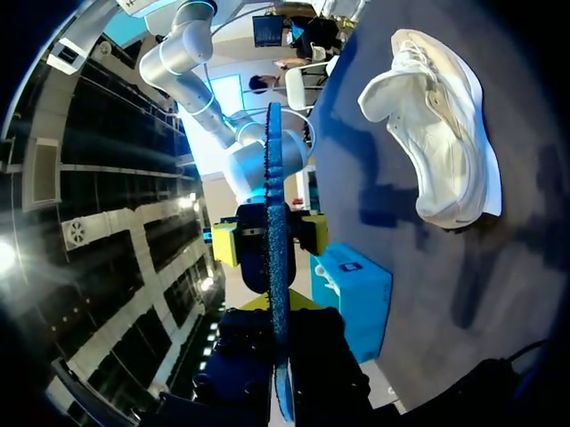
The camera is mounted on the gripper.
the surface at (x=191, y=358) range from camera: 12.8 feet
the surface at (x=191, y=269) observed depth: 17.6 feet
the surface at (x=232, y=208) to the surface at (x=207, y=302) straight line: 16.5 feet
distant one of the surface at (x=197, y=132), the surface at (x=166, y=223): The surface at (x=166, y=223)
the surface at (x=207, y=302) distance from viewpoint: 19.2 feet
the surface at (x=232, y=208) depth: 8.0 feet
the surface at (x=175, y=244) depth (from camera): 15.8 feet
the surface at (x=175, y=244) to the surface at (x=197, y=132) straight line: 13.9 feet
